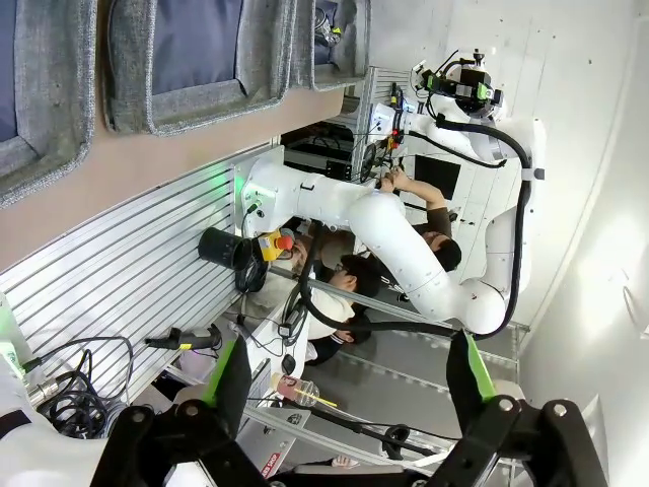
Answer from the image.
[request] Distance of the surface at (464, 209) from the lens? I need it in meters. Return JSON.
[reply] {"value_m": 3.54}
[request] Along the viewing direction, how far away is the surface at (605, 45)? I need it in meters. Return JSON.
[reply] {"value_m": 2.24}
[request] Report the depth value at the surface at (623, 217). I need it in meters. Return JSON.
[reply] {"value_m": 2.23}
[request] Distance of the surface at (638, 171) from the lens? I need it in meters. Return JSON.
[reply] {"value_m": 2.06}
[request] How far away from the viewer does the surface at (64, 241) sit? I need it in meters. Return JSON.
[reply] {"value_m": 0.46}
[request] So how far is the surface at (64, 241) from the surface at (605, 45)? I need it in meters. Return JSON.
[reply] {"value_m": 3.86}
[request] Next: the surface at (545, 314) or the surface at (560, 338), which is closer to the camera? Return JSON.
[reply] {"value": "surface at (560, 338)"}
